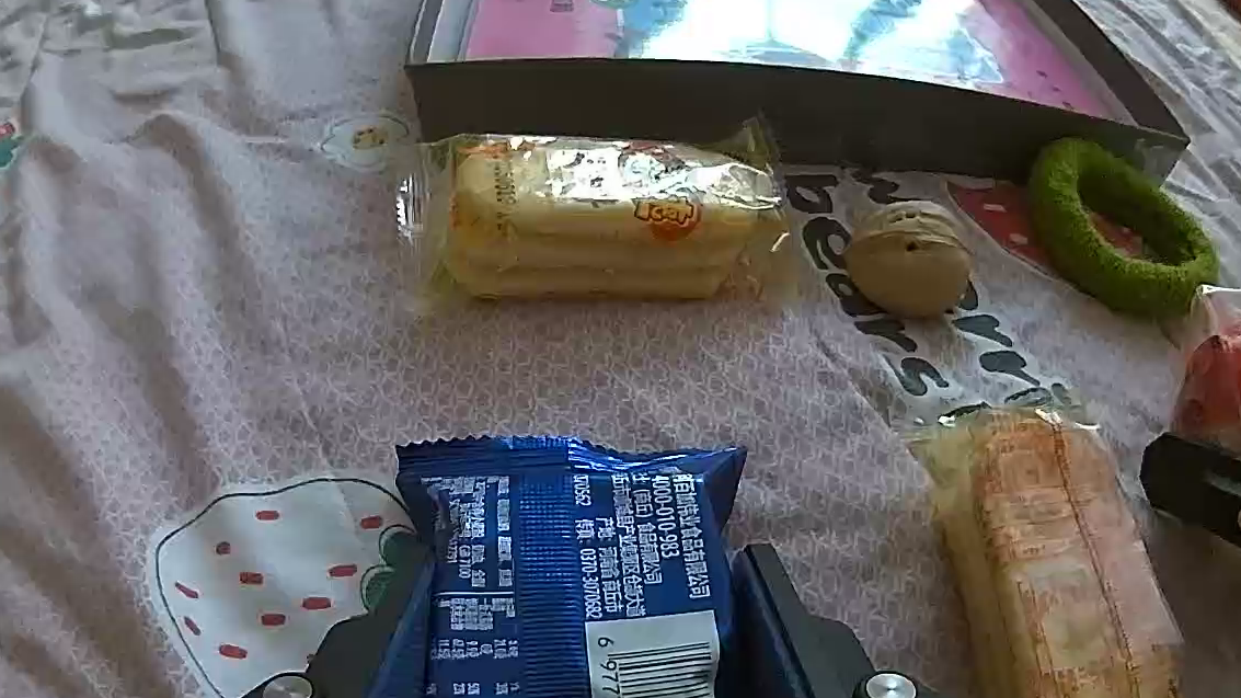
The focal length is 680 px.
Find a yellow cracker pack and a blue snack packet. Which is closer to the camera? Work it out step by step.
Yellow cracker pack: at (608, 214), depth ~ 15.5 cm
Blue snack packet: at (567, 553), depth ~ 11.3 cm
Compare the depths: 11.3 < 15.5
Closer: blue snack packet
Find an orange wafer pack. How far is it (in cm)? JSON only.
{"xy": [1056, 576], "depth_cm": 9.9}
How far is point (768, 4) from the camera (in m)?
0.255
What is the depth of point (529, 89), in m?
0.183
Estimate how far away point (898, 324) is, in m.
0.168
